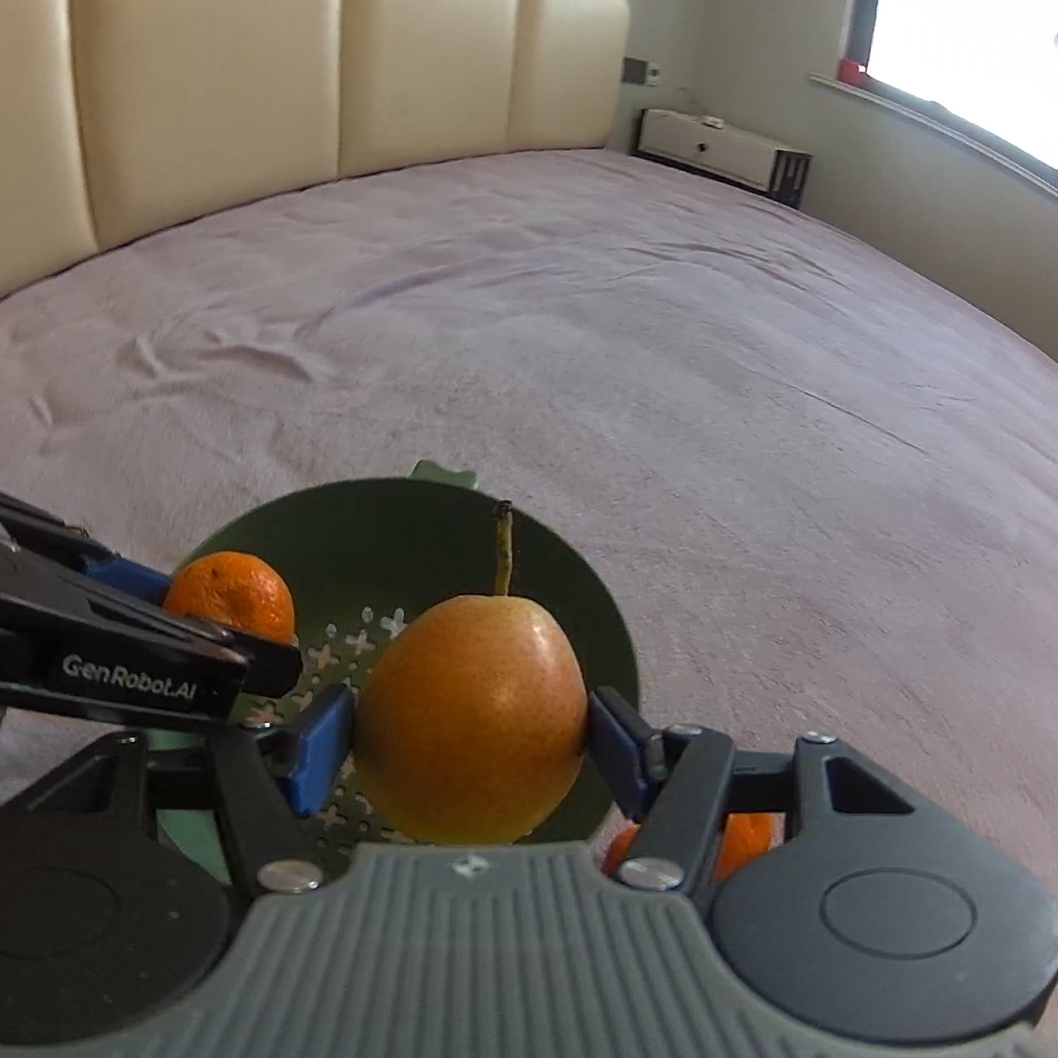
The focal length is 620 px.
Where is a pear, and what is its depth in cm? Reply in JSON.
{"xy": [472, 723], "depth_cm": 11.8}
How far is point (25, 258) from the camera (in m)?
0.65
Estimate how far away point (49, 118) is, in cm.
54.0
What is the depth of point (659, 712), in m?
0.30
